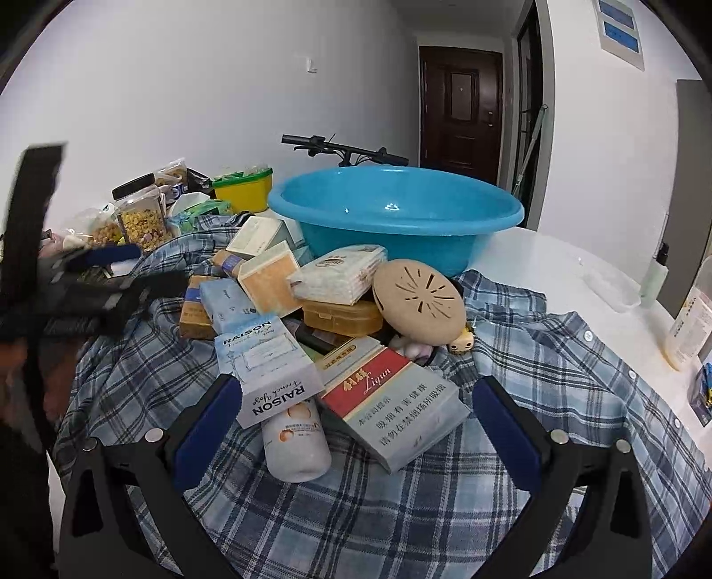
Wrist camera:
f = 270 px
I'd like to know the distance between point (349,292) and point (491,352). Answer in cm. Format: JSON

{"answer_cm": 14.3}

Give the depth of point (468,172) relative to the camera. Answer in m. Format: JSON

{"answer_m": 3.506}

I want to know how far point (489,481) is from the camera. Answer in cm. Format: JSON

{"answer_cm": 13.1}

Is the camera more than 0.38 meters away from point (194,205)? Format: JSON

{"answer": true}

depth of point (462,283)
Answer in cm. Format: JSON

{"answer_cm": 30.5}

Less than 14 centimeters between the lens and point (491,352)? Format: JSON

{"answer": false}

